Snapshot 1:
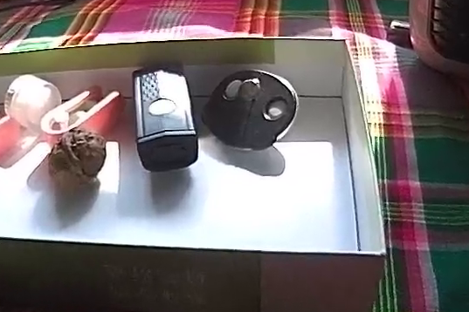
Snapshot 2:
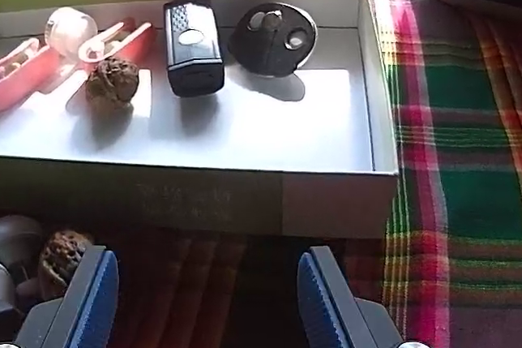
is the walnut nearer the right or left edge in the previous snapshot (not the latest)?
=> left
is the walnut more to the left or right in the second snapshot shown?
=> left
